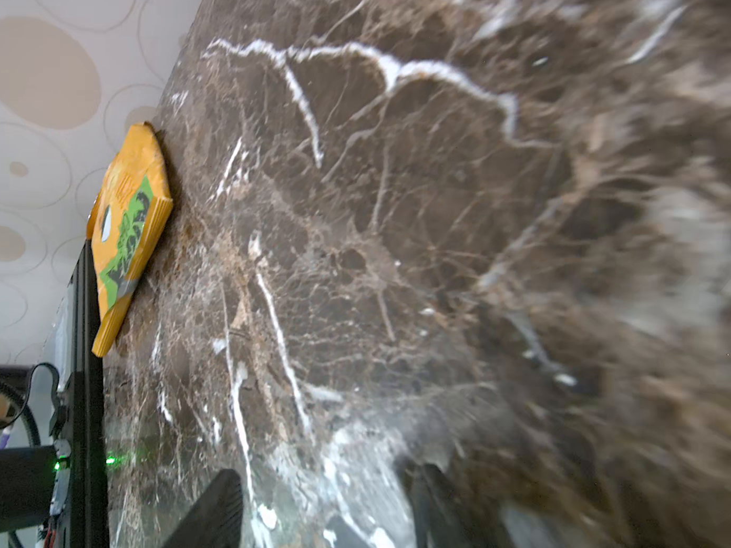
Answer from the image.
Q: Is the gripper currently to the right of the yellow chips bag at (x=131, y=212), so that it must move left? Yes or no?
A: yes
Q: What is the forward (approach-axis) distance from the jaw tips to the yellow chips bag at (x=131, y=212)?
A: 10.4 in ahead.
